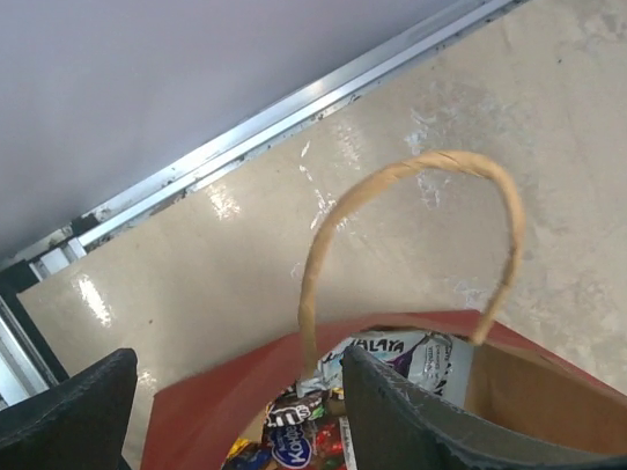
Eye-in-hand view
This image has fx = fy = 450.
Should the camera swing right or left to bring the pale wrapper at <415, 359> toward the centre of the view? Right.
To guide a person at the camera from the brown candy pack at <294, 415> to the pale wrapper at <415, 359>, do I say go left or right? Right.
